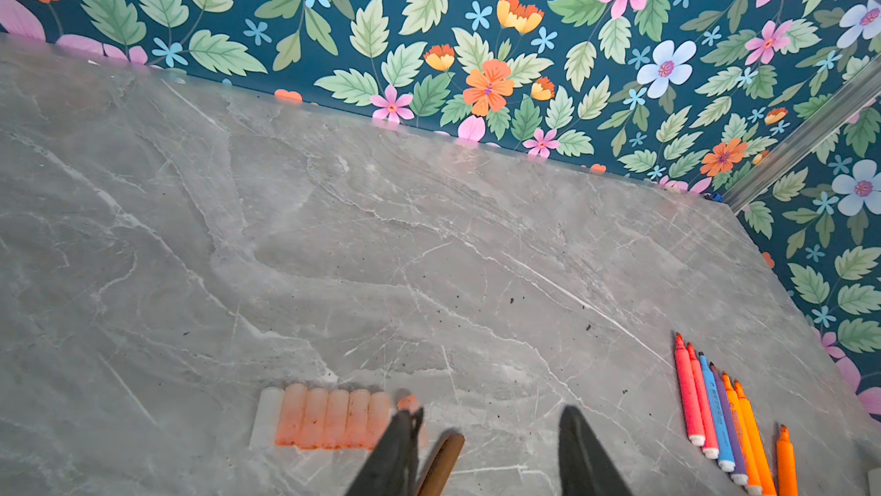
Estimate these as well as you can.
[request] How far left or right should I steer the arm to line up with the loose brown cap? Roughly is fine. Don't use digits.
[reply] Four centimetres left.
[request] Do the fingers need to come up or go down in the wrist cam's view to aim at the loose brown cap?
[reply] Down.
[request] After a 6 centimetres push forward along its pointing axis, is the end effector still shy of the loose brown cap?
[reply] Yes.
